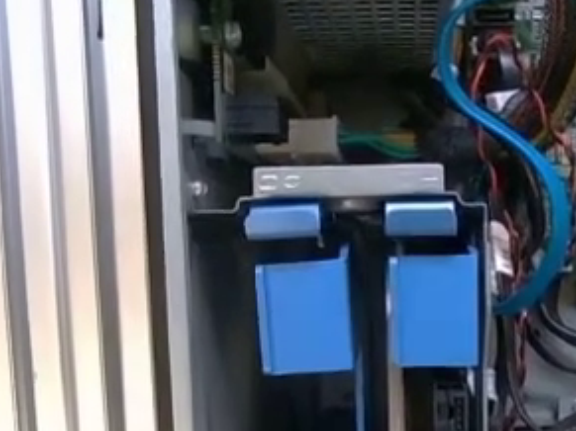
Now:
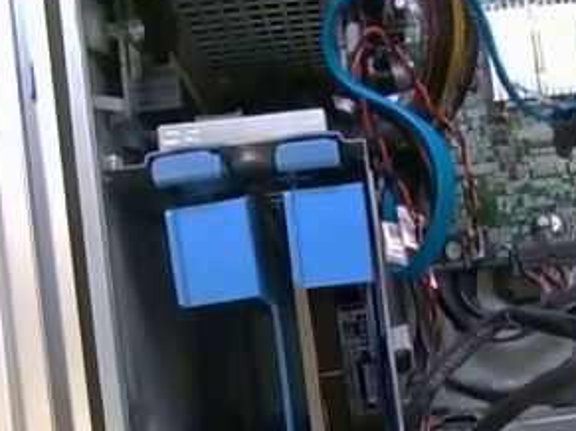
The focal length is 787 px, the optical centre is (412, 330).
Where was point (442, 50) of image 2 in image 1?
[565, 58]
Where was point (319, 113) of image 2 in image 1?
[438, 168]
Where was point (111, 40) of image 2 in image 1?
[204, 45]
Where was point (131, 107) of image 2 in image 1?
[222, 130]
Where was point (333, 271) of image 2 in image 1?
[435, 353]
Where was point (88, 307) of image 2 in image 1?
[165, 373]
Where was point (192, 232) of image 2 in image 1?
[284, 294]
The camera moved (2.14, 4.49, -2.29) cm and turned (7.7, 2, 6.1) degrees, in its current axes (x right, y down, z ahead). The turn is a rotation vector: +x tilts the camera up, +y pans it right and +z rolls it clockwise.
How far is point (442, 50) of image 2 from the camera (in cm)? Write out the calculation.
Same point in image 1: (565, 58)
Lens distortion: small
With the camera's turn undone = (565, 58) rotated by (-7.7, -2, -6.1) degrees = (509, 160)
Parallax in y = 160 - 50 = 110 px
Pixels from centre = 160 - 330 = -170 px
Depth = (focal length × move down - pixels from centre × move ahead) / parallax = (787 × 4.49 - (-170) × (-2.29)) / 110 = (3533.63 - 389.3) / 110 = 3144.33 / 110 = 28.6 cm
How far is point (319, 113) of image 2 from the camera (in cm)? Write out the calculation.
Same point in image 1: (438, 168)
Lens distortion: small
With the camera's turn undone = (438, 168) rotated by (-7.7, -2, -6.1) degrees = (399, 275)
Parallax in y = 275 - 113 = 162 px
Pixels from centre = 275 - 330 = -55 px
Depth = (focal length × move down - pixels from centre × move ahead) / parallax = (787 × 4.49 - (-55) × (-2.29)) / 162 = (3533.63 - 125.95) / 162 = 3407.68 / 162 = 21.0 cm
